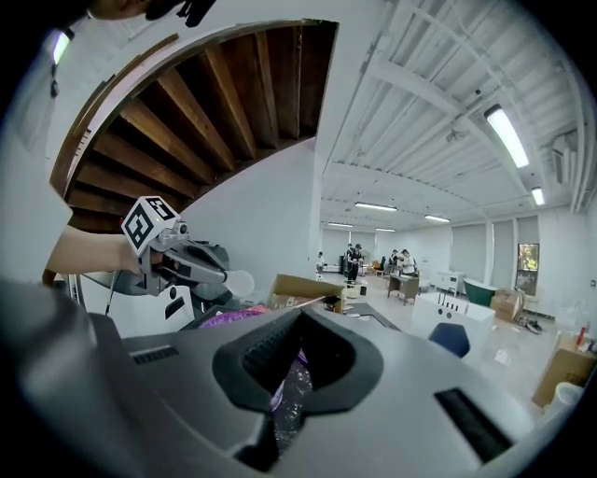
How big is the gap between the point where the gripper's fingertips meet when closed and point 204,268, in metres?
0.168

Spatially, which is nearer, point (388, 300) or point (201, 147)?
point (201, 147)

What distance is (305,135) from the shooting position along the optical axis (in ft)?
4.853

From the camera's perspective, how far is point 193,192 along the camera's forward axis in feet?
4.425

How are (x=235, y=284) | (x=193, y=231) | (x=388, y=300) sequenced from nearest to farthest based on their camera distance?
(x=235, y=284), (x=193, y=231), (x=388, y=300)

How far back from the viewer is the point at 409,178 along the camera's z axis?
2.277m

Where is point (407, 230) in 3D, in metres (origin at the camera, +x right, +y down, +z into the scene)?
(4.209, -0.364, 4.867)

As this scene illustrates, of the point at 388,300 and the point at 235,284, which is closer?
the point at 235,284

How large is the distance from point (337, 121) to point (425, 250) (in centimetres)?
539.4

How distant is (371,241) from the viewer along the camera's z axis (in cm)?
521.5

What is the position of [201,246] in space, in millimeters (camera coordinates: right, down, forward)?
(-196, 15, 240)

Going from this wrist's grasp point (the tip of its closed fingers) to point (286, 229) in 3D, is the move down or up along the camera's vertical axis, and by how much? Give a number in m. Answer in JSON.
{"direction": "up", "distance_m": 0.163}

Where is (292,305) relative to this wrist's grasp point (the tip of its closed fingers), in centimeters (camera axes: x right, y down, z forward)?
(-6.2, 43.3, 86.4)

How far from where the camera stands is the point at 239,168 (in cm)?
143.2

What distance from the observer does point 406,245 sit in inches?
190.92

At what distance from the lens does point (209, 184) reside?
1.386 meters

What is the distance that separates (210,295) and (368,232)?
5.466 m

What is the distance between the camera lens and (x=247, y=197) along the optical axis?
148.9 cm

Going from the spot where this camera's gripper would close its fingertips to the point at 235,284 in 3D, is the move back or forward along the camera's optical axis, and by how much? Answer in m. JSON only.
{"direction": "forward", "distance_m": 0.116}

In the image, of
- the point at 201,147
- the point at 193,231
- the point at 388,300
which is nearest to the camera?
the point at 201,147

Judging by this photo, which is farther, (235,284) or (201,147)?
(201,147)

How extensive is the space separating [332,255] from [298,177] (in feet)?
12.960

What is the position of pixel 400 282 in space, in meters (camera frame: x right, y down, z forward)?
(3.072, 1.344, 3.762)

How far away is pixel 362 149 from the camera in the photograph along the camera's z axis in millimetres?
1796

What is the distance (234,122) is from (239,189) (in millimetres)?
727

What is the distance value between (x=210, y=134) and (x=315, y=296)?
1587mm

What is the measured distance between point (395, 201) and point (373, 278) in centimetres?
321.8
